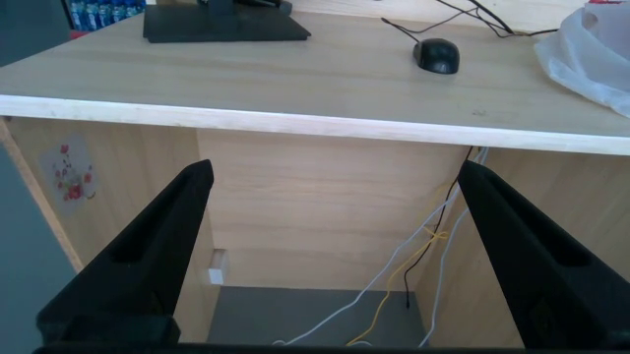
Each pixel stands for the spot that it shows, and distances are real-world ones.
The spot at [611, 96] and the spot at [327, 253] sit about 89 centimeters from each other.
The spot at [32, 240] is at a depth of 118 centimeters.
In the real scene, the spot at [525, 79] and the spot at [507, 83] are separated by 4 centimeters, point to point.
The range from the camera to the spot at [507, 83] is 40 centimeters.
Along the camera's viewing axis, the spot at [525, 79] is 42 centimeters out.
